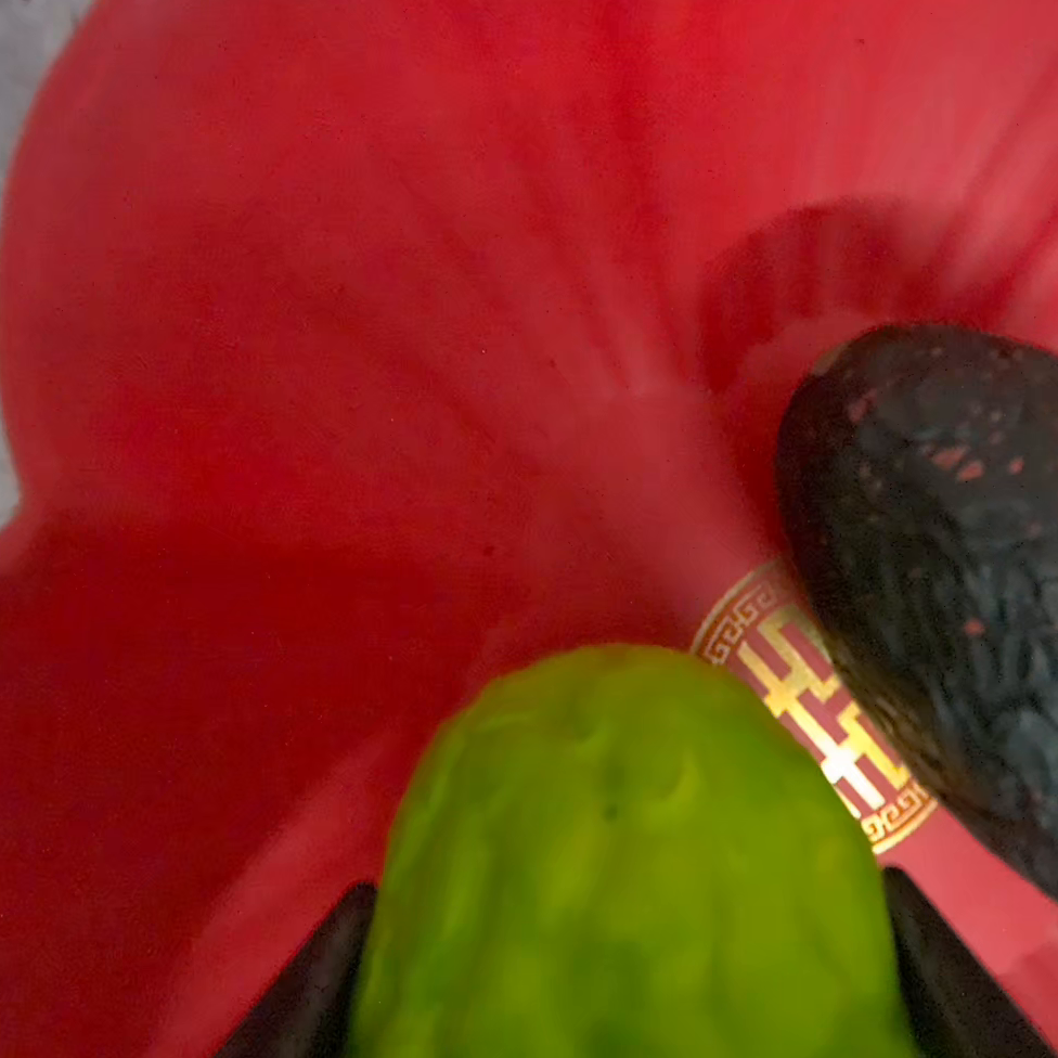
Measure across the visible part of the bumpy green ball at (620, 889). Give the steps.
True size ≈ 5.1 cm
Edge pixels: (381, 889), (880, 889)
Size in the image = 880 − 381 = 499 px
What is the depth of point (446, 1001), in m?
0.064
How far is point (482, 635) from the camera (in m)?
0.120
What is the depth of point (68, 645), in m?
0.076
